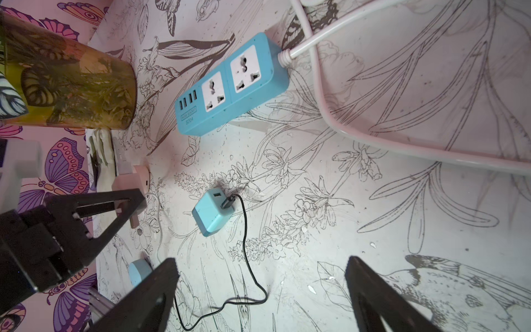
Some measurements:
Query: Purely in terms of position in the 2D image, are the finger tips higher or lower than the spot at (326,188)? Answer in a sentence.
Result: In the 2D image, the finger tips appear lower than the spot at (326,188).
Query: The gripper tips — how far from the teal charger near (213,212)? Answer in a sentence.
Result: It's 14.7 cm.
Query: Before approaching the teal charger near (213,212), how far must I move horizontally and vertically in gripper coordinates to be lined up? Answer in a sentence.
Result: The gripper should go 6.0 cm left and 6.6 cm down.
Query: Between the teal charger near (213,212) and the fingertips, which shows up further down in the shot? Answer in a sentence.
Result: The fingertips are further down in the shot.
